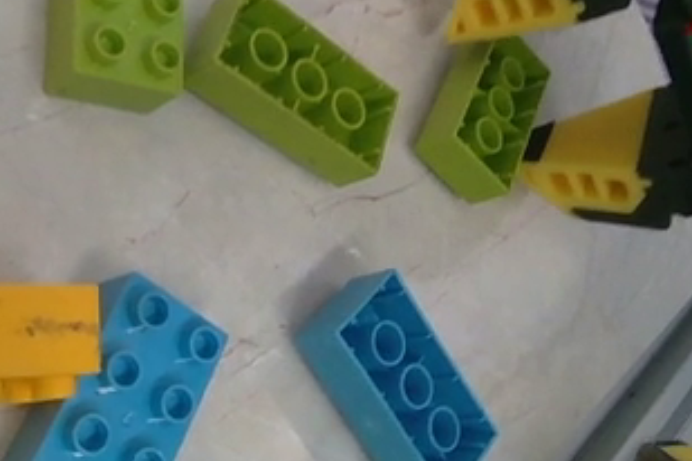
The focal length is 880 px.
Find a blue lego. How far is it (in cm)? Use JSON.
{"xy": [370, 350], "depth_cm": 25.0}
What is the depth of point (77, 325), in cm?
18.9
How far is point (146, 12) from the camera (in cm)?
23.5
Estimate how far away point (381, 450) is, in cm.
25.9
